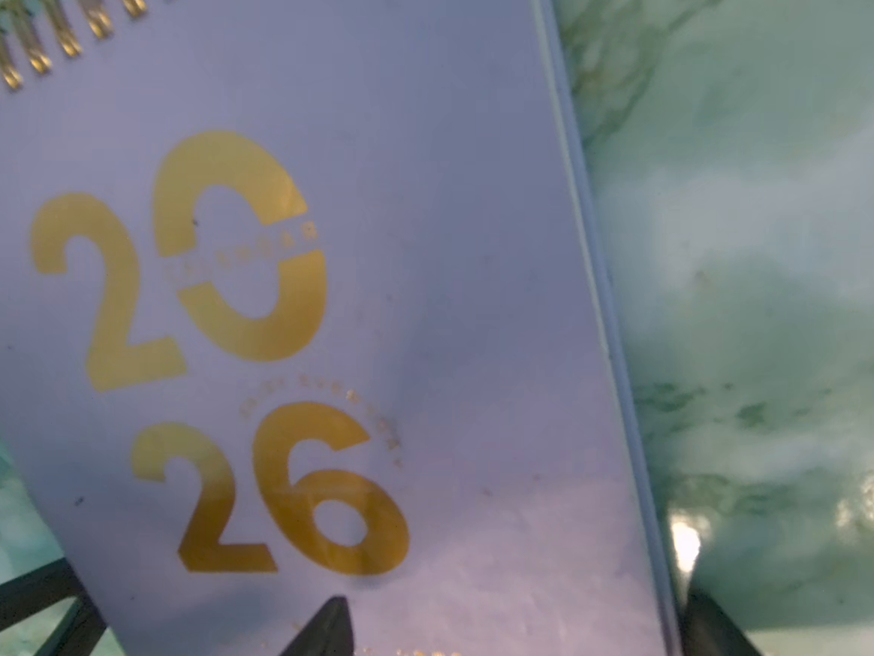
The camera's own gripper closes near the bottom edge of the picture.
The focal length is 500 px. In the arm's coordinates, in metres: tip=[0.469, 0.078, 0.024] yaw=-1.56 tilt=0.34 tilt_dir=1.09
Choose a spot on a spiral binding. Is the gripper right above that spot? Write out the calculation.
Spiral binding: pixel (18, 19)
Spot straight below the gripper: (513, 606)
Error right in the image ≈ -0.093 m
Error up in the image ≈ 0.099 m
Image right, in the arm's axes = (cos(yaw), sin(yaw)) = (cos(-1.56), sin(-1.56)) = (0.011, -1.000)
Image up, in the arm's axes = (-sin(yaw), cos(yaw)) = (1.000, 0.011)
Move = error right × image right + error up × image up = -0.093 × (0.011, -1.000) + 0.099 × (1.000, 0.011) = (0.098, 0.094) m
Goal = tip + move = (0.469, 0.078) + (0.098, 0.094) = (0.567, 0.172) m
Distance to move = √(0.098² + 0.094²) = 0.136 m
Lined up (within 0.02 m)? 0.136 ≥ 0.02, so no
